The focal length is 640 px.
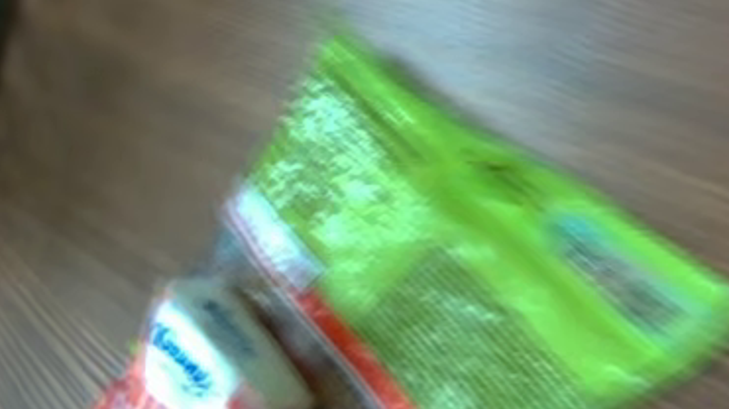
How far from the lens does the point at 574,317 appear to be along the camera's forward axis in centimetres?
16.8

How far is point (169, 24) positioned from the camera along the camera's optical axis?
282 millimetres

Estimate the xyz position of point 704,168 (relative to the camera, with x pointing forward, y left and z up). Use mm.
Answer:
(167, -86, 9)

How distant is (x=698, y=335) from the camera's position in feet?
0.510

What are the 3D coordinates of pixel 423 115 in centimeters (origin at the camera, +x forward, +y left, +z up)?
(20.1, -1.8, 2.7)

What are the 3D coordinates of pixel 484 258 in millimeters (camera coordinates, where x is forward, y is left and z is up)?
(182, -34, -15)

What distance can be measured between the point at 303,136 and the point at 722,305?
0.422 feet

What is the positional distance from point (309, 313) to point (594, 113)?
10.1 cm

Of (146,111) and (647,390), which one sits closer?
(647,390)

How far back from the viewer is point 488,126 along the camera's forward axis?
199 millimetres

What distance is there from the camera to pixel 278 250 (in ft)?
0.680

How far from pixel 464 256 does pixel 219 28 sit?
0.486 feet

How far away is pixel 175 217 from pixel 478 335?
0.148 m

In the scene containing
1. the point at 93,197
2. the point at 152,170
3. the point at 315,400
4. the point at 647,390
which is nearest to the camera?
the point at 647,390

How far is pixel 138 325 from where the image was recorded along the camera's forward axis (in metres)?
0.277

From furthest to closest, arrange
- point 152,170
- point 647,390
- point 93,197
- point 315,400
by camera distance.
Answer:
1. point 93,197
2. point 152,170
3. point 315,400
4. point 647,390

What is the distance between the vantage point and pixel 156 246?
0.274 metres

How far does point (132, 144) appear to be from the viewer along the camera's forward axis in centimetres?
28.8

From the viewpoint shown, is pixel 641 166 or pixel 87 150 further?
pixel 87 150

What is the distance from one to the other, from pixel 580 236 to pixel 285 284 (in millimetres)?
90

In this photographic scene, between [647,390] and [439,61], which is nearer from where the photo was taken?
[647,390]

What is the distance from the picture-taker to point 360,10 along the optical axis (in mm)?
228
